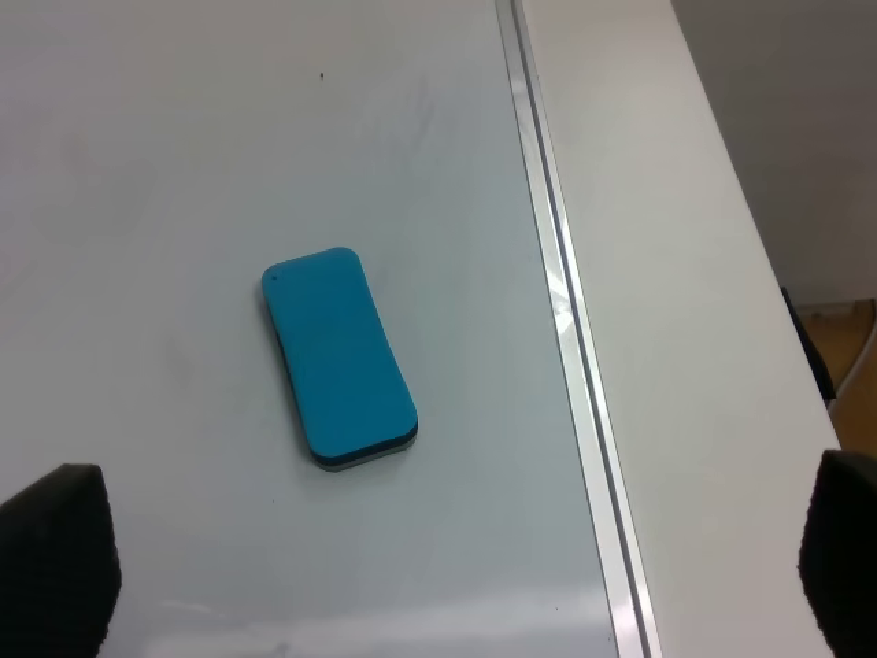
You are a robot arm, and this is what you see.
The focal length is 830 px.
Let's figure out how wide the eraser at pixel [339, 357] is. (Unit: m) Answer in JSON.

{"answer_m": 0.054}

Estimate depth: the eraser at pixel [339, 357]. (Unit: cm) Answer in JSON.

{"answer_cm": 42.9}

